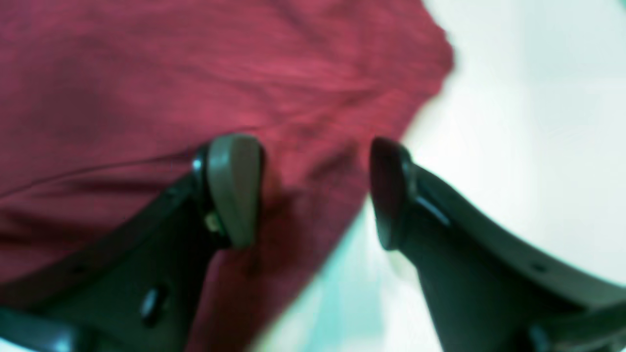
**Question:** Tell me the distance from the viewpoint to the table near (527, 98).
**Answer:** 14.9 cm

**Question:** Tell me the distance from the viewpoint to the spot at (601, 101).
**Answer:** 15.7 cm

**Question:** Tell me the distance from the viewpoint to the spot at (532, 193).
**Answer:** 12.9 cm

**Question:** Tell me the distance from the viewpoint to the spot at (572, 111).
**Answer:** 15.1 cm

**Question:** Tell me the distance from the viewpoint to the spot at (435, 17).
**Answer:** 15.9 cm

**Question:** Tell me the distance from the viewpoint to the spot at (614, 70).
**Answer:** 16.9 cm

